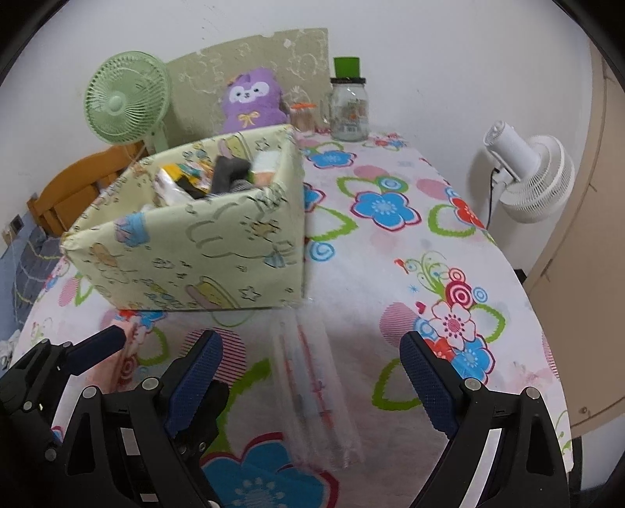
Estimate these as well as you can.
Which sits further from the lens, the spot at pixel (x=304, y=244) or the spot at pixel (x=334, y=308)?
the spot at pixel (x=304, y=244)
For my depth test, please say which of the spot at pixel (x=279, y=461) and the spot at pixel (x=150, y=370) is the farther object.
the spot at pixel (x=150, y=370)
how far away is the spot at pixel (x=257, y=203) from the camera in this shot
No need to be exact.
4 in
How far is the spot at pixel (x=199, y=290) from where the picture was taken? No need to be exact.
6 in
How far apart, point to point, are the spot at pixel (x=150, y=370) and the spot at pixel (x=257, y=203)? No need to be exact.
6 in
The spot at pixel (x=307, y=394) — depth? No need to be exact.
4 in
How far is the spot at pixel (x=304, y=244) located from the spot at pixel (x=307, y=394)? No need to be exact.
6 in
